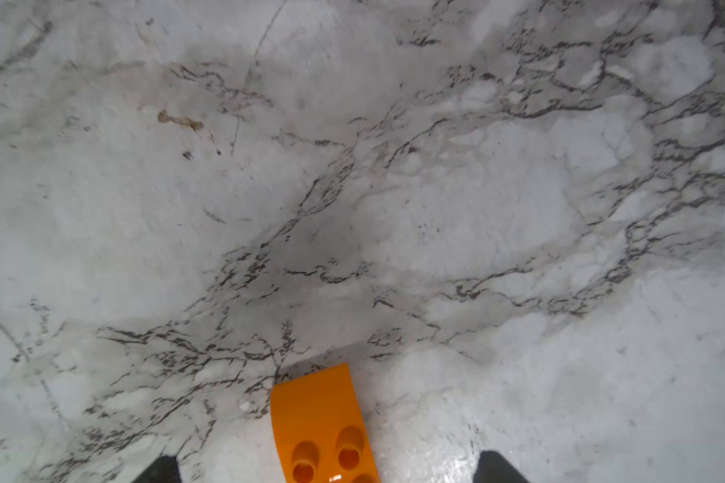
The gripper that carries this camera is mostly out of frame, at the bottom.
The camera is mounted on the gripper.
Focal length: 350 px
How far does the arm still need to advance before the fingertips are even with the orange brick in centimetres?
1.9cm

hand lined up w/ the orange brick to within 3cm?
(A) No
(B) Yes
(B)

